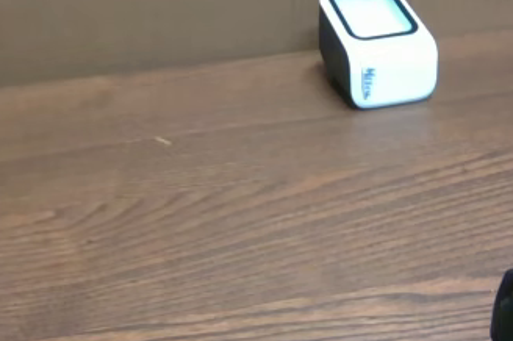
| the small white box @ x=376, y=39 forward offset from the gripper tips along the tool axis | 40.2 cm |
| end effector lateral offset to the small white box @ x=376, y=39 | right 15.4 cm |
